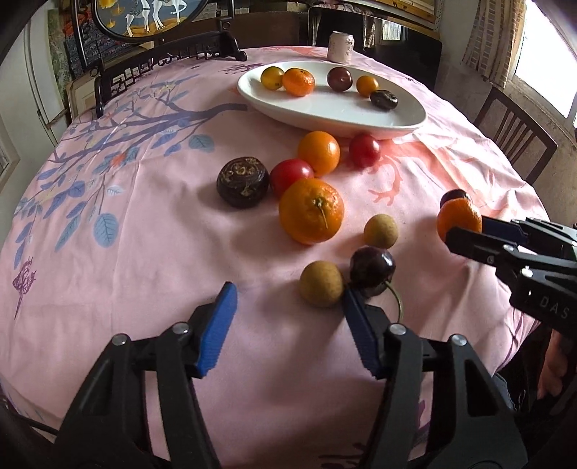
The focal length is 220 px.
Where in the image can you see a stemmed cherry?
[371, 271]

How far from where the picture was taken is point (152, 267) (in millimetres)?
127

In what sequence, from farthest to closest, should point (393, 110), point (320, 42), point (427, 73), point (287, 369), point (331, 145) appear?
point (320, 42) > point (427, 73) > point (393, 110) > point (331, 145) > point (287, 369)

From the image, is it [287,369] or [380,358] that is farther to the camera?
[287,369]

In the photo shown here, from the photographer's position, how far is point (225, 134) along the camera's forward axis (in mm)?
214

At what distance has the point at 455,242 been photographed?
0.116m

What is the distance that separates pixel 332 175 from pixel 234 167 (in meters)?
0.083

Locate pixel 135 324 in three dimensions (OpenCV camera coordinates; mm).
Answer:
(-94, 59, 103)

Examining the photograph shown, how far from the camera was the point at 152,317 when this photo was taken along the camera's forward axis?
4.23 inches

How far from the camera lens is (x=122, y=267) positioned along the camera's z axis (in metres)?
0.124

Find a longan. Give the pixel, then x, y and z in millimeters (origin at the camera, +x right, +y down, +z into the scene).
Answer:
(320, 283), at (16, 28, 109)

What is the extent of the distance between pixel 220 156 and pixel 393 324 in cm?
18.9

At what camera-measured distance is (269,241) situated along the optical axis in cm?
14.3

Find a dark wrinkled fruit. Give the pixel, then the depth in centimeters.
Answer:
[242, 182], 14.8 centimeters

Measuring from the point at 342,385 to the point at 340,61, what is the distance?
0.628 metres

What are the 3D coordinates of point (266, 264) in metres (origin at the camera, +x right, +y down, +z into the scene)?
(-0.014, 0.022, 0.134)

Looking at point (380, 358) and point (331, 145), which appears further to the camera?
point (331, 145)

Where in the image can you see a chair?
(515, 133)

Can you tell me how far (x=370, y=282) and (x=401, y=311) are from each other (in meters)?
0.036

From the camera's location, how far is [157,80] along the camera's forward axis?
367mm

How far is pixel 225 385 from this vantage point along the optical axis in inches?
3.52
